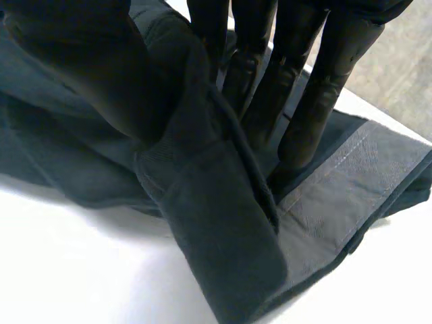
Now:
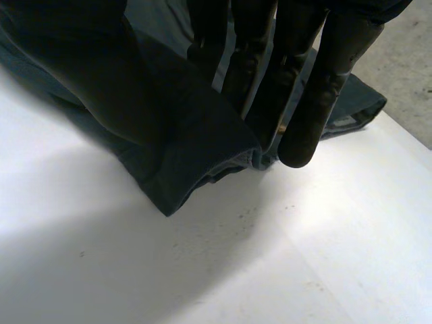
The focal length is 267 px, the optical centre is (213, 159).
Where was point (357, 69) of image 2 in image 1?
[418, 114]
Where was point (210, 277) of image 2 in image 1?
out of view
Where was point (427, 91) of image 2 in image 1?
out of view
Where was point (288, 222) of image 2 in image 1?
out of view
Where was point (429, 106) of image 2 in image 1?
out of view
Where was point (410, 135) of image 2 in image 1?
out of view
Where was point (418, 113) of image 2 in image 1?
out of view
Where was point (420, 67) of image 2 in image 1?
out of view
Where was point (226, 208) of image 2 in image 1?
out of view
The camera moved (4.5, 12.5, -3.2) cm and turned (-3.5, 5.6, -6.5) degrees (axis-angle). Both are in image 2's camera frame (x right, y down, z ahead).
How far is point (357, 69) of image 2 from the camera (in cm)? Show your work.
Match in image 1: (418, 114)
Lens distortion: small
Corrected for the turn = (418, 114) rotated by (3.5, -5.6, 6.5) degrees = (385, 122)
Parallax in y = 122 - 69 = 53 px
Pixels from centre = 122 - 159 = -37 px
Depth = (focal length × move down - pixels from centre × move ahead) / parallax = (267 × 12.5 - (-37) × (-3.2)) / 53 = (3337.5 - 118.4) / 53 = 3219.1 / 53 = 60.7 cm
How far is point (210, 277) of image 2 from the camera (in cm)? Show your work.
Match in image 1: out of view, so can't triangulate
Depth by eye ≈ 11.1 cm
